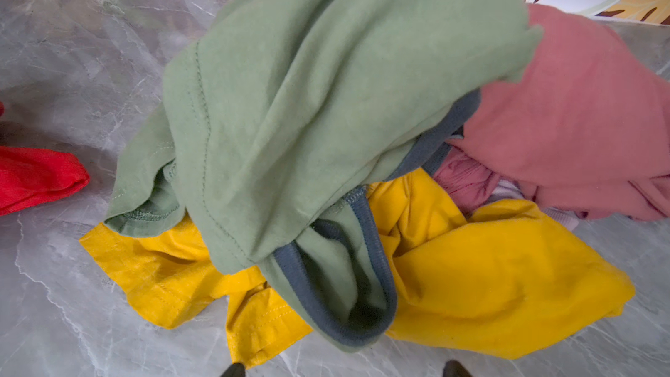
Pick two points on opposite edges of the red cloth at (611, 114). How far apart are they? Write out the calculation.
Real size: about 13.6 cm
Opposite edges: (557, 207), (641, 64)
Size in the image = sqrt((641 - 557)^2 + (207 - 64)^2) = 166 px
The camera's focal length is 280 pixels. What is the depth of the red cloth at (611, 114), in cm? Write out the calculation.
Depth = focal length * real size / size in the image = 280 * 13.6 / 166 = 22.9 cm
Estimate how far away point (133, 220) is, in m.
0.21
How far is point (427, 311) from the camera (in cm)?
16.3
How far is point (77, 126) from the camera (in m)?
0.31
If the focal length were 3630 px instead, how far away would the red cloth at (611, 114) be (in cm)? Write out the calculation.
Depth = focal length * real size / size in the image = 3630 * 13.6 / 166 = 297.4 cm
